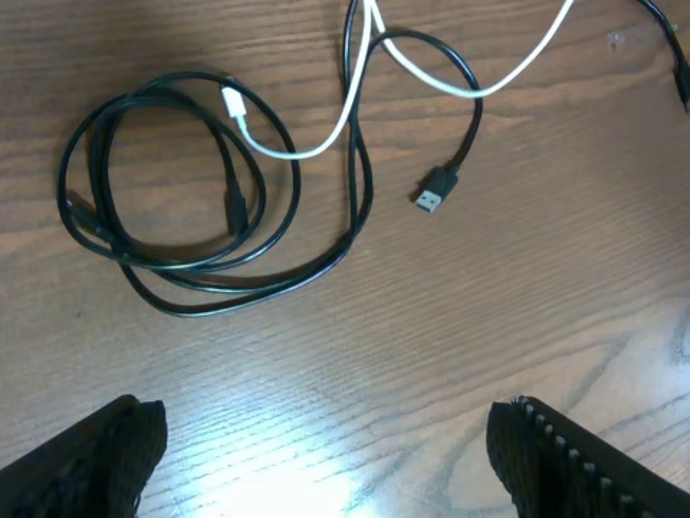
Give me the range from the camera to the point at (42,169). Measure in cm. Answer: ~23.9 centimeters.
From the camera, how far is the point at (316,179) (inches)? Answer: ~11.4 inches.
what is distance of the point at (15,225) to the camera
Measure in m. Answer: ~0.234 meters.
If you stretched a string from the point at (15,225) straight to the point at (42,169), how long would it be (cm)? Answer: ~3.2 centimeters.
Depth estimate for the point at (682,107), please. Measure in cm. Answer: ~40.5 centimeters.
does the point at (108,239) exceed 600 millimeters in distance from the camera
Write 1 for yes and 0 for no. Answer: 0
